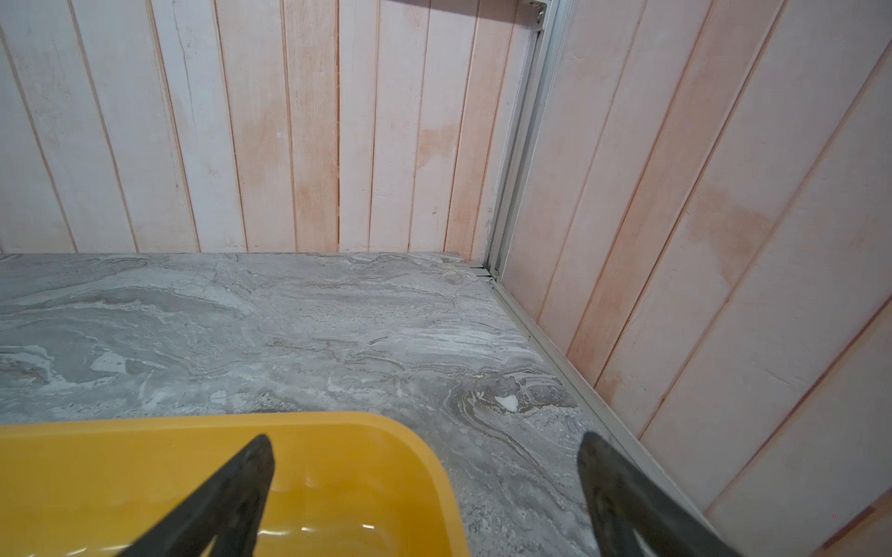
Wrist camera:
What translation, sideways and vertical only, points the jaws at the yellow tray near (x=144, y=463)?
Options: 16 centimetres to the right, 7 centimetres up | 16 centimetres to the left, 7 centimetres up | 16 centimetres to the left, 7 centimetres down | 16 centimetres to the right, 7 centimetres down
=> 16 centimetres to the left, 7 centimetres down
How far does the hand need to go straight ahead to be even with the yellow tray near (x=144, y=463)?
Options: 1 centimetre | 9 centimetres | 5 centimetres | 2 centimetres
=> 5 centimetres
